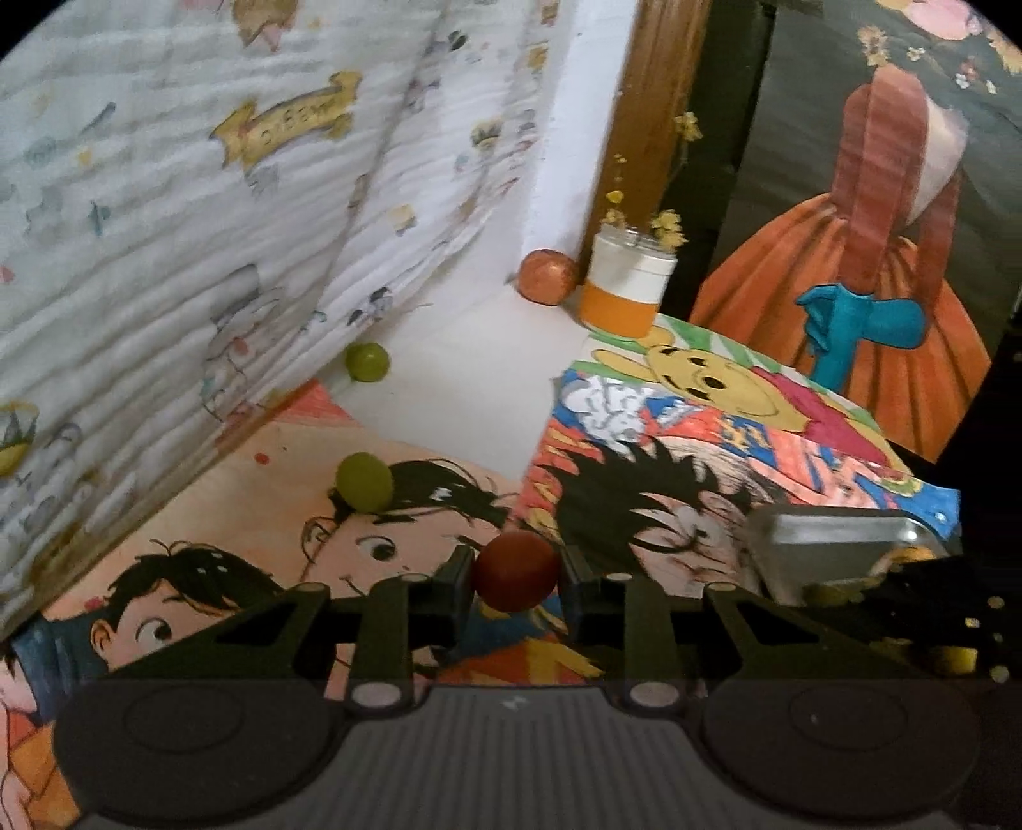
What's the depth to the orange-and-white jar?
A. 22.2 cm B. 42.6 cm
Answer: B. 42.6 cm
Estimate the camera's range to the patterned white cloth.
A. 10.7 cm B. 17.9 cm
Answer: A. 10.7 cm
The brown-orange fruit near column 545, row 277 width?
A. 3.4 cm B. 6.3 cm
Answer: B. 6.3 cm
Between the small red round fruit near column 515, row 569 and the brown-orange fruit near column 545, row 277, which is further from where the shot was taken?
A. the small red round fruit B. the brown-orange fruit
Answer: B. the brown-orange fruit
how far is it the orange-and-white jar near column 625, row 288 to the patterned white cloth near column 192, row 224
A. 5.6 cm B. 10.7 cm C. 20.3 cm D. 38.6 cm
Answer: D. 38.6 cm
